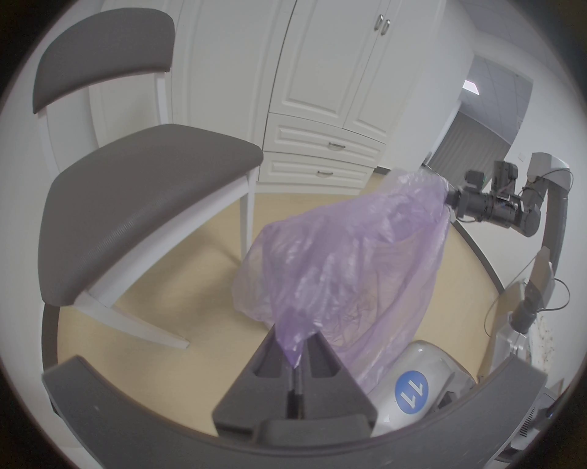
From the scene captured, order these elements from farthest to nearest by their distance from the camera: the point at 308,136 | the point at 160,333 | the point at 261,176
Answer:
the point at 261,176 → the point at 308,136 → the point at 160,333

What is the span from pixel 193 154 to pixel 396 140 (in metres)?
2.093

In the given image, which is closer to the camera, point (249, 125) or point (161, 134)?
point (161, 134)

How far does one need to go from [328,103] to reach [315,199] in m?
0.562

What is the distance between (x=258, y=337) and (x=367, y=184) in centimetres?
152.6

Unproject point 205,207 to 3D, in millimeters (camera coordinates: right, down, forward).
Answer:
(-138, -45, 230)

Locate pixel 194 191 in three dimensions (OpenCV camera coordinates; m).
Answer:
(-0.118, -0.052, 0.168)

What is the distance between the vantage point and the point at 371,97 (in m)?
0.604

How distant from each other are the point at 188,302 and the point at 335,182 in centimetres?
102.5

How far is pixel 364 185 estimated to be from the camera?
1.112 m

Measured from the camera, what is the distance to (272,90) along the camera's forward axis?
0.502 metres

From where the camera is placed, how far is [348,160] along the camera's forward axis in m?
0.890

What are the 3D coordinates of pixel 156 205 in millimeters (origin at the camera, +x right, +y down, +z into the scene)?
(-140, -31, 131)

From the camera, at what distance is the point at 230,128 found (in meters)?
0.574

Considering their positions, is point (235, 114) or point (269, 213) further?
point (269, 213)

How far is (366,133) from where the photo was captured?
0.775 m

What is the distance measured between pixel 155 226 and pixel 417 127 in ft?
7.978

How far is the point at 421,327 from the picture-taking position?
1.814 ft

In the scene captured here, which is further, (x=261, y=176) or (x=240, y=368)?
(x=261, y=176)

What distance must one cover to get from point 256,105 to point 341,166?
0.605m

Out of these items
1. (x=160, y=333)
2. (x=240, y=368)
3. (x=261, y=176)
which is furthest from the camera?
(x=261, y=176)

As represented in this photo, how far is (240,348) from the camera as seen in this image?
0.396 metres

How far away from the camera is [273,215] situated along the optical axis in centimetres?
81.1
